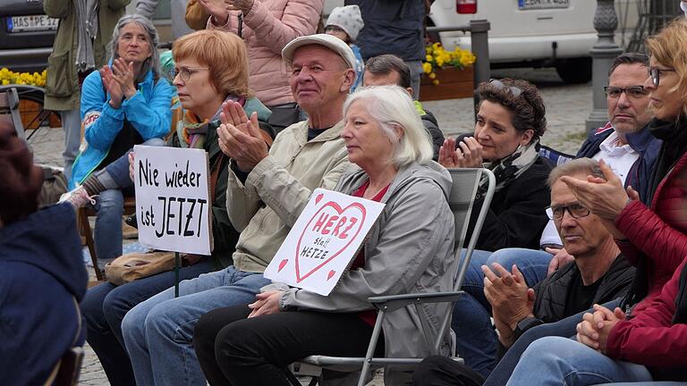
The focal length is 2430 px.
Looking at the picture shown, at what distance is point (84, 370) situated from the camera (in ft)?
41.2

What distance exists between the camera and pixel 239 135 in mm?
9695

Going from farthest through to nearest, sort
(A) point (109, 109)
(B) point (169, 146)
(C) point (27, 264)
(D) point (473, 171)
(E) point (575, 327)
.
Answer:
(A) point (109, 109) > (B) point (169, 146) > (D) point (473, 171) > (E) point (575, 327) > (C) point (27, 264)

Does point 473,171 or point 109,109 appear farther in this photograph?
point 109,109

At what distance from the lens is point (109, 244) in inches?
582

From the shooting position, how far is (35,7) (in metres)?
24.8

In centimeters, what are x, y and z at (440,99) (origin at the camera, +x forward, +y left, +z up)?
(2748, -110, 106)

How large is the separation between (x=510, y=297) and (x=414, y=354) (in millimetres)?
444

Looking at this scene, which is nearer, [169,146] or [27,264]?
[27,264]

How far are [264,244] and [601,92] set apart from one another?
1236 centimetres

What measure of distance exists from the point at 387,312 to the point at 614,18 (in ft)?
44.8

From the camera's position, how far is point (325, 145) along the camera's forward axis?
10281 millimetres

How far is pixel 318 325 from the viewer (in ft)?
29.2

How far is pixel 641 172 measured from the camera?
9398mm

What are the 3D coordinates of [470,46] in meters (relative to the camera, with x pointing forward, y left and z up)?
(27.52, -1.44, 1.67)

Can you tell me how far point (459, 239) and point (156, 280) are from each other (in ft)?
6.39

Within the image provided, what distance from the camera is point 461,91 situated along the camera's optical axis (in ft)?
90.7

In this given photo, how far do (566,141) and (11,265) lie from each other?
56.5 feet

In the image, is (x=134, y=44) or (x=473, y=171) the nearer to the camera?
(x=473, y=171)

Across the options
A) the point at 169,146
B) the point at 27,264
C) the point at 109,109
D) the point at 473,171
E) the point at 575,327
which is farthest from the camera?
the point at 109,109

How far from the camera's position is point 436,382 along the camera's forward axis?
327 inches

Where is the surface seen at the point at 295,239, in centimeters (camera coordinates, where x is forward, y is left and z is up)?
(939, 19, -18)

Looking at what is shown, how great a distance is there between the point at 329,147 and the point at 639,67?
1420 millimetres
